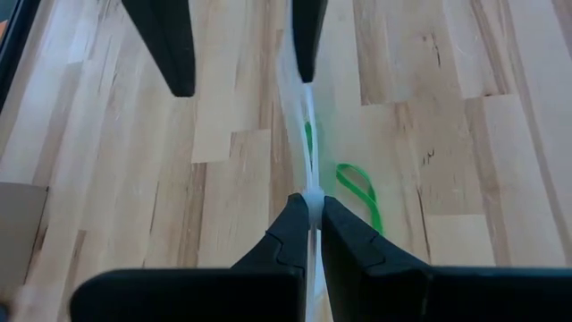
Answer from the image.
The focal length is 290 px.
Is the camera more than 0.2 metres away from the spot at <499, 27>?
Yes.
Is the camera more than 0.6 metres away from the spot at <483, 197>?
No.
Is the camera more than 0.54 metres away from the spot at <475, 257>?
No.
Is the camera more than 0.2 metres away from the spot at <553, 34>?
Yes.
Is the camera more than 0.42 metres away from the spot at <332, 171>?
No.
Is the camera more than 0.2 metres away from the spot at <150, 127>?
Yes.
